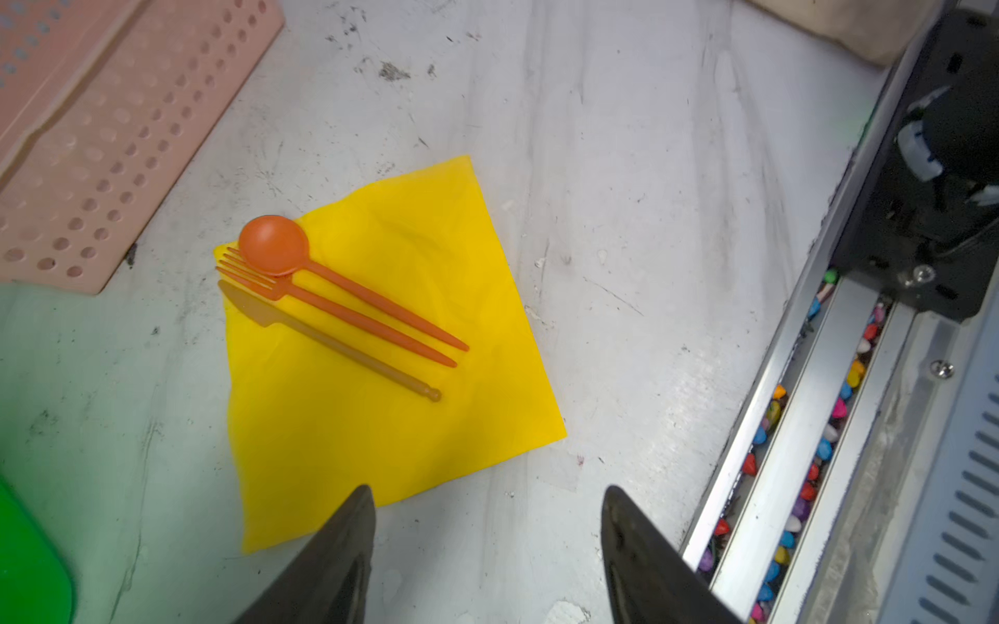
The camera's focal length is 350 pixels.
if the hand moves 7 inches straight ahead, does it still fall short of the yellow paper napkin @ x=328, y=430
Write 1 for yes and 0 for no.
0

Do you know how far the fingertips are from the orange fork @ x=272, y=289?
8.9 inches

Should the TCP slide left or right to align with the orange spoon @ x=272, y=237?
Left

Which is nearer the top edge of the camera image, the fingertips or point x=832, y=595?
The fingertips

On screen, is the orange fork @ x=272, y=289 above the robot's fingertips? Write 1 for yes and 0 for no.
1

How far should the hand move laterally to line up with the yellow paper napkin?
4.0 inches left

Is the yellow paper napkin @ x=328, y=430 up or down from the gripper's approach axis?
Down

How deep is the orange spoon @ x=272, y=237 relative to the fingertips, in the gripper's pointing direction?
7.0 inches

